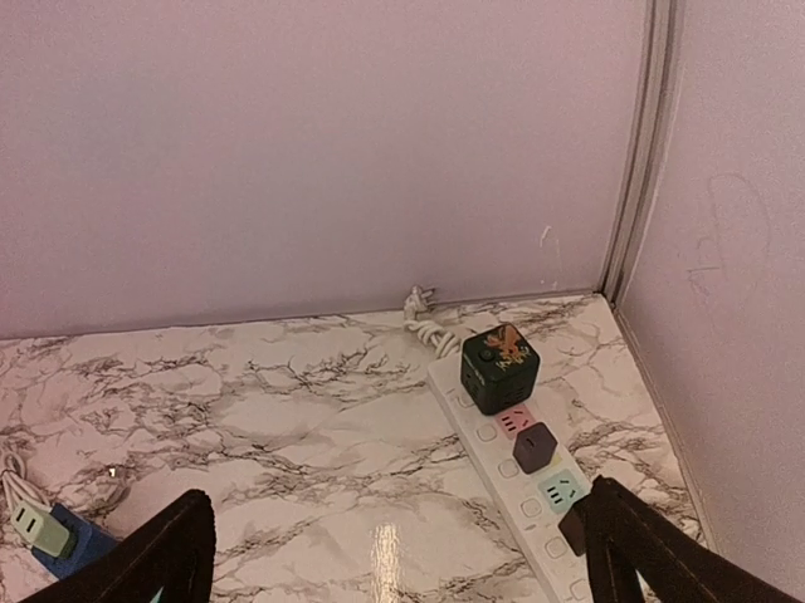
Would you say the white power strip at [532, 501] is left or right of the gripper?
right
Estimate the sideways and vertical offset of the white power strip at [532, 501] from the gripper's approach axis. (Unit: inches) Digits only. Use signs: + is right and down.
(4.7, 8.3)
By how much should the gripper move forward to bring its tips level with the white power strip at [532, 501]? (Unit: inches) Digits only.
6.2
